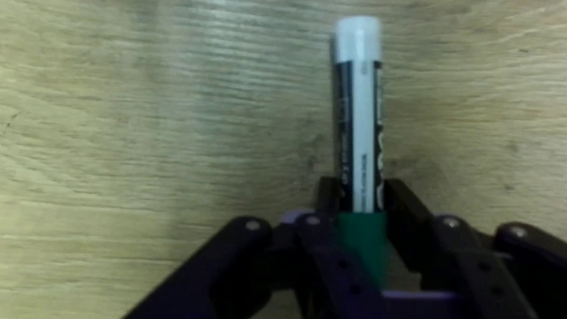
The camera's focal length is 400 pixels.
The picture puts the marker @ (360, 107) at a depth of 15.5 cm.
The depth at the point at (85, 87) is 17.0 cm.
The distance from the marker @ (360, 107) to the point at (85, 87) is 11.5 cm.
